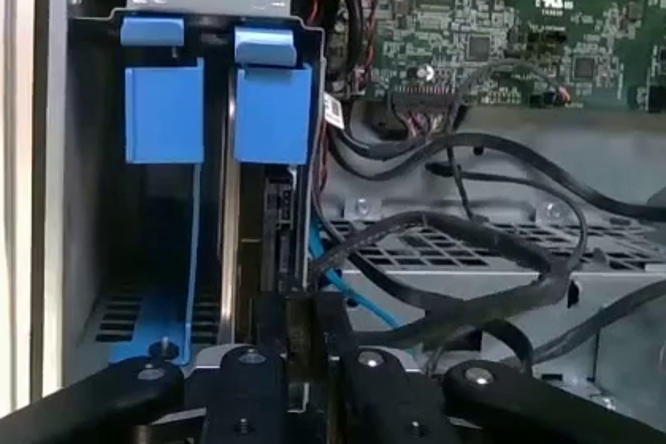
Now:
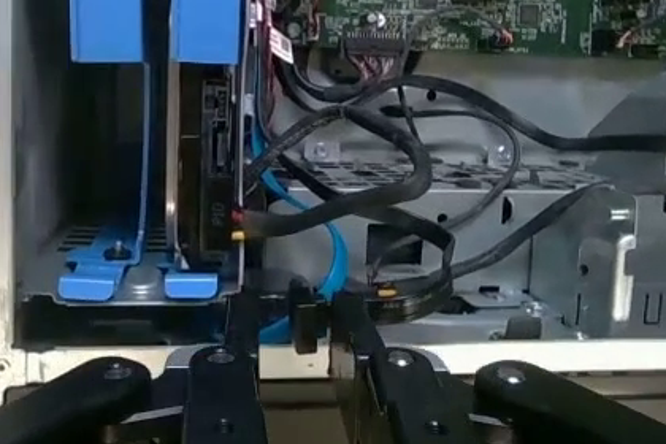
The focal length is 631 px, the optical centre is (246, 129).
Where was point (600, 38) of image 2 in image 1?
[659, 96]
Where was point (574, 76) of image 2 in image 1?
[629, 131]
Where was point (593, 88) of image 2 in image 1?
[649, 143]
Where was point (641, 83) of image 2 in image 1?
out of view
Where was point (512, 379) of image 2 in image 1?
on the gripper
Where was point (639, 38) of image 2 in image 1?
out of view
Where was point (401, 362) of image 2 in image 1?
on the gripper
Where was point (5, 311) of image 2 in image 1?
hidden
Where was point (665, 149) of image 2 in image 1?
out of view
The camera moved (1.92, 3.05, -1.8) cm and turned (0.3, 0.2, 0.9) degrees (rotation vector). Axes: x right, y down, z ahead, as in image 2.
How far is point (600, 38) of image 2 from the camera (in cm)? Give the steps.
Same point in image 1: (659, 96)
Lens distortion: small
Corrected for the turn = (659, 96) rotated by (-0.3, -0.2, -0.9) degrees = (655, 93)
Shift in x = 655 - 600 = 55 px
Pixels from centre = 655 - 246 = 409 px
Depth = (focal length · move right - pixels from centre · move ahead) / shift = (631 · 1.92 - 409 · (-1.8)) / 55 = (1211.52 - (-736.2)) / 55 = 1947.72 / 55 = 35.4 cm
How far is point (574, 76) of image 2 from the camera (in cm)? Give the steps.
Same point in image 1: (629, 131)
Lens distortion: small
Corrected for the turn = (629, 131) rotated by (-0.3, -0.2, -0.9) degrees = (626, 128)
Shift in x = 626 - 574 = 52 px
Pixels from centre = 626 - 246 = 380 px
Depth = (focal length · move right - pixels from centre · move ahead) / shift = (631 · 1.92 - 380 · (-1.8)) / 52 = (1211.52 - (-684)) / 52 = 1895.52 / 52 = 36.5 cm
